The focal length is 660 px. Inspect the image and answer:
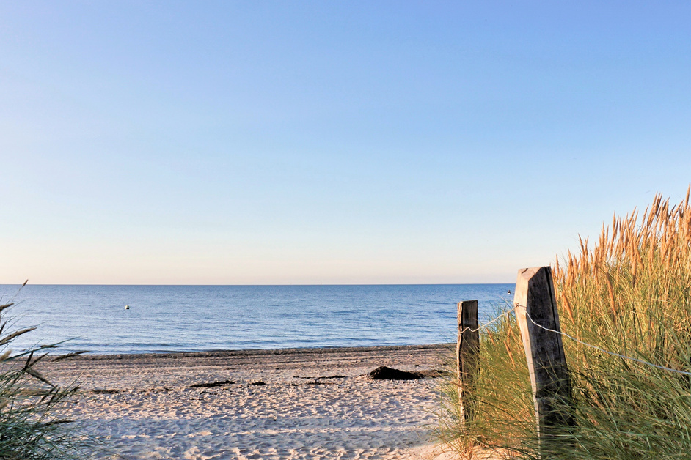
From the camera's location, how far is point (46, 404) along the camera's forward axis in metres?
3.36

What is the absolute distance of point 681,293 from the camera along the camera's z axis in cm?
396

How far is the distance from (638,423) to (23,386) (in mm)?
3145

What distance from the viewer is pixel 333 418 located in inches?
371

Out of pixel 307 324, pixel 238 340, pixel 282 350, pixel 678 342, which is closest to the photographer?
pixel 678 342

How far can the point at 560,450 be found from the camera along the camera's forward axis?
359cm

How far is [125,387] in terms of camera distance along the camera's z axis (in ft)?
45.2

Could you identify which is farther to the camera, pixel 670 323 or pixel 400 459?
pixel 400 459

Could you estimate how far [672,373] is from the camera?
333 centimetres

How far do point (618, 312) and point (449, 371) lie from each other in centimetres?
302

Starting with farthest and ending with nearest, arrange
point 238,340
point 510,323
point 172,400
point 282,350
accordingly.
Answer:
1. point 238,340
2. point 282,350
3. point 172,400
4. point 510,323

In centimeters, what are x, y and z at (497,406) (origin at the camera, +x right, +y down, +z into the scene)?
(111, 128, 498)

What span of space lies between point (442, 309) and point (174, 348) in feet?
145

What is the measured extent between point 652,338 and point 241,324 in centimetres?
4284

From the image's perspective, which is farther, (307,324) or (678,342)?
(307,324)

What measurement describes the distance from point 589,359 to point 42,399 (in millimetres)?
3103

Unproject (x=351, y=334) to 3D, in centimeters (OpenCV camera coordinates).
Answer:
(26, 587, 3777)

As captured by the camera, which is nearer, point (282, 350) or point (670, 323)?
point (670, 323)

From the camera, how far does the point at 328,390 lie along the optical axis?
41.2ft

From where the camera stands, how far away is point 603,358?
398cm

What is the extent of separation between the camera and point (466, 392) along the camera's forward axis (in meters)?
5.85

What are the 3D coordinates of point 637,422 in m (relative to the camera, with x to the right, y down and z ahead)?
(1.32, 0.87, 3.12)

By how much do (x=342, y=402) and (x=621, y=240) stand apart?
675 centimetres
